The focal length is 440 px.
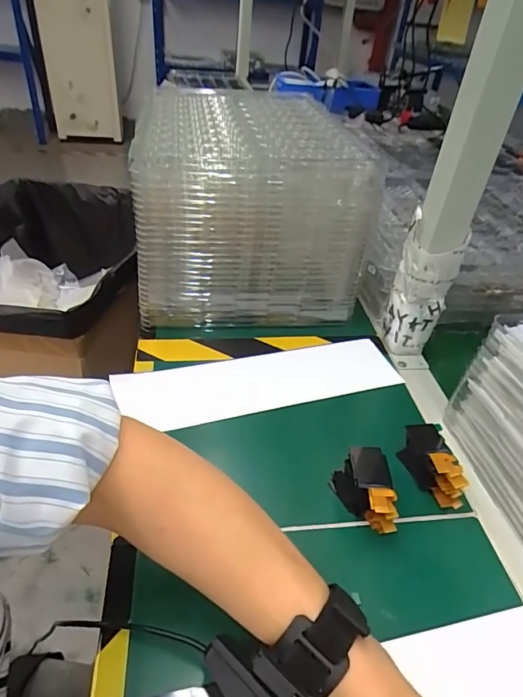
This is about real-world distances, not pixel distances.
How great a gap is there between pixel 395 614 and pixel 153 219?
0.413m

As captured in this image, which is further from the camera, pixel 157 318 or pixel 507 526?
pixel 157 318

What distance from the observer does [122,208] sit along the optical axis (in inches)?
49.08

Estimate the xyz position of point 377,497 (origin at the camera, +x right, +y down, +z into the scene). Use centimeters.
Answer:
(8.9, 11.4, 33.9)

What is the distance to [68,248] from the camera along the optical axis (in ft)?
4.445

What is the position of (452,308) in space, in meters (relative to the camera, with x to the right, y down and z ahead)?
(0.250, -0.053, 0.580)

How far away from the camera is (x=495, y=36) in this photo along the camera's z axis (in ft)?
1.161

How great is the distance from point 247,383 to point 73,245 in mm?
1061

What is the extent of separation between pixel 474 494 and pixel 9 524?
37.9cm

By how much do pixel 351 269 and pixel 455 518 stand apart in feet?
0.938

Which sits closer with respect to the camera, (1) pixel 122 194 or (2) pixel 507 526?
(2) pixel 507 526

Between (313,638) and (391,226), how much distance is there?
54.7 centimetres

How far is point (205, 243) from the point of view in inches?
19.06

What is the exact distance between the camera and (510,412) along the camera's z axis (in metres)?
0.382

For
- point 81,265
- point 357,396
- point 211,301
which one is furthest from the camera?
point 81,265

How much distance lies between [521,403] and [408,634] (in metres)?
0.200

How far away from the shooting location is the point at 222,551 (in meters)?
0.243

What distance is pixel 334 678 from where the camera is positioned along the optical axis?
8.76 inches

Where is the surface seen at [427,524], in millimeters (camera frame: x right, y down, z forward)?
(140, 148, 374)

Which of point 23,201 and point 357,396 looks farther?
point 23,201

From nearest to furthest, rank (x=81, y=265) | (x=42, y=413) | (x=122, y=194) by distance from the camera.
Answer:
1. (x=42, y=413)
2. (x=122, y=194)
3. (x=81, y=265)

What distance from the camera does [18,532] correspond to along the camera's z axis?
21.0 cm

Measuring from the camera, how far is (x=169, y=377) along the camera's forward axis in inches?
19.31
